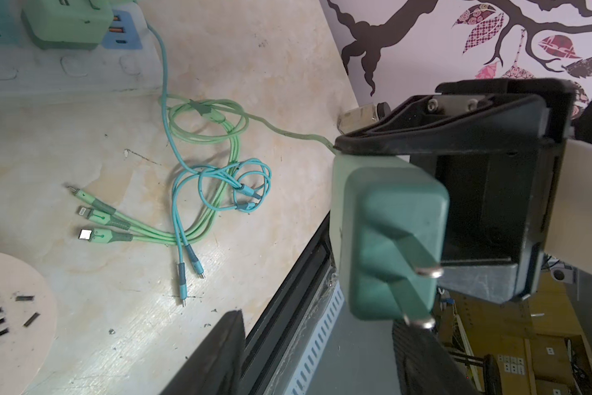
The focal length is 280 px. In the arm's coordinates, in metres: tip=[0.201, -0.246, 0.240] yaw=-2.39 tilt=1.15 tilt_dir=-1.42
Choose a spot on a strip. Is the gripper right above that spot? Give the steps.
Strip: pixel (21, 75)
Spot straight below the gripper: (95, 304)
Error right in the image ~ -0.088 m
Error up in the image ~ 0.141 m
Image right, in the arm's axes = (cos(yaw), sin(yaw)) = (cos(-2.39), sin(-2.39)) = (-0.731, -0.683)
Image up, in the arm's axes = (-sin(yaw), cos(yaw)) = (0.683, -0.731)
Move = error right * image right + error up * image up = -0.088 * (-0.731, -0.683) + 0.141 * (0.683, -0.731) = (0.161, -0.043) m
New position = tip + move = (0.201, -0.246) + (0.161, -0.043) = (0.362, -0.289) m
Distance to move = sqrt(0.161**2 + (-0.043)**2) = 0.167 m
Lined up (within 0.02 m)? 0.167 >= 0.02, so no
